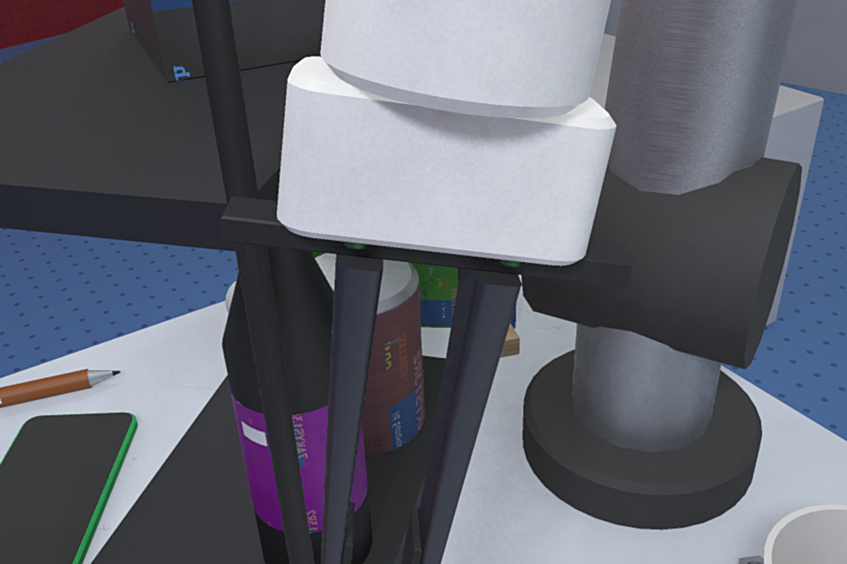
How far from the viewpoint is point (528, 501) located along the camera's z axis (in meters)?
0.503

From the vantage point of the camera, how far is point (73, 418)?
1.871 feet

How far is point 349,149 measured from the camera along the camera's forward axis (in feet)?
0.558

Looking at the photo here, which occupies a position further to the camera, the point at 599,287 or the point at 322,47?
the point at 599,287

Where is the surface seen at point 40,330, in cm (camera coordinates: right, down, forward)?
(-81.5, 10.2, 180.3)

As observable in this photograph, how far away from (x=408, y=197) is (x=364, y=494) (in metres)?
0.290

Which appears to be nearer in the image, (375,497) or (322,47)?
(322,47)

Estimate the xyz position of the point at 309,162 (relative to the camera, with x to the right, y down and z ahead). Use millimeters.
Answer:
(-23, -24, 171)

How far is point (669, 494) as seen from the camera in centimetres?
46.2

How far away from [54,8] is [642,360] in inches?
157.29

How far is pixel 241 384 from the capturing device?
0.377 meters

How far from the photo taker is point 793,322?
1730 mm

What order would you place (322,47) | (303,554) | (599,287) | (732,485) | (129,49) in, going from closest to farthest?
(322,47) < (303,554) < (129,49) < (599,287) < (732,485)

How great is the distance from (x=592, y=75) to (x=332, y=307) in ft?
0.739

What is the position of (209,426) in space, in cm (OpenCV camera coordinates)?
(-13.8, 9.3, 54.8)

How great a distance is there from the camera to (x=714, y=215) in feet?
1.312

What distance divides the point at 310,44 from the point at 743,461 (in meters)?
0.329

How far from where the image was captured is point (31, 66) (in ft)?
1.150

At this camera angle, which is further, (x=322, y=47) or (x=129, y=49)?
(x=129, y=49)

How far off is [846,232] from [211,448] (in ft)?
6.274

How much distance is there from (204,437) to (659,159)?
0.325 meters

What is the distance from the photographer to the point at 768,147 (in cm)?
145.2

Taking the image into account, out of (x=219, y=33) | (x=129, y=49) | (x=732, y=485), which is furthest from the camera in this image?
(x=732, y=485)
